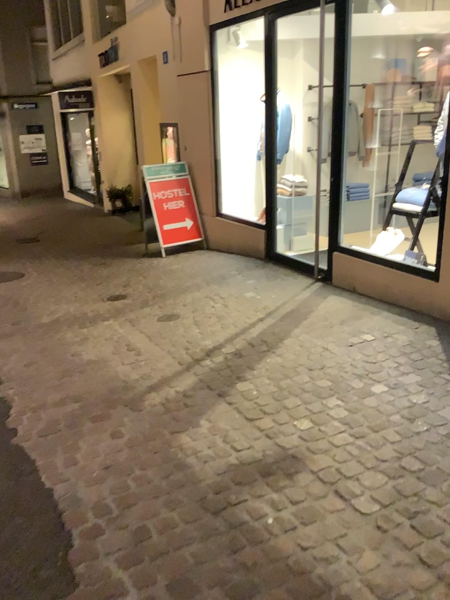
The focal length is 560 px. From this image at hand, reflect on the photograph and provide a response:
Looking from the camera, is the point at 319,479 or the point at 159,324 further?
the point at 159,324

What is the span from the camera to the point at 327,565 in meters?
1.88

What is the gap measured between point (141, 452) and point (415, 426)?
51.8 inches

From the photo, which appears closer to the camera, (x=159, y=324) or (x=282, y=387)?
(x=282, y=387)

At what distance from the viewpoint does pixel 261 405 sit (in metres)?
3.01

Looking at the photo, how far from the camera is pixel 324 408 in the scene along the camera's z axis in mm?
2941

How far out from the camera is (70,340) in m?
4.18

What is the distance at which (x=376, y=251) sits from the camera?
4796 millimetres

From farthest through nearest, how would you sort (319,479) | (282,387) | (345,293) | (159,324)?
(345,293) > (159,324) > (282,387) > (319,479)

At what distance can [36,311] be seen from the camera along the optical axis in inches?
195

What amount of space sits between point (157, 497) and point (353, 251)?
10.7 ft

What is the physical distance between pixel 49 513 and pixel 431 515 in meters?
1.45

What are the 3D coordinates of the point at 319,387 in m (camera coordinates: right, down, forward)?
(0.53, 0.50, 3.18)

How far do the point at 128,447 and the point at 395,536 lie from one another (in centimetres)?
126

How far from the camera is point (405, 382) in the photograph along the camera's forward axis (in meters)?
3.18

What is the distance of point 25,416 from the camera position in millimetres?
3011

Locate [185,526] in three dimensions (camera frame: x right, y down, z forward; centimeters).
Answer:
(-15, 84, 209)

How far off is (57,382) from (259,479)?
1.61 metres

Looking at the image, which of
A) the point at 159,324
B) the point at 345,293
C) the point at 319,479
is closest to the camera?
the point at 319,479

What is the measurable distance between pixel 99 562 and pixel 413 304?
3187 millimetres

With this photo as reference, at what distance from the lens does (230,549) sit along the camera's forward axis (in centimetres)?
197

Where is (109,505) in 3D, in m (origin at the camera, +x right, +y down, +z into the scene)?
(-0.46, 0.82, 2.23)
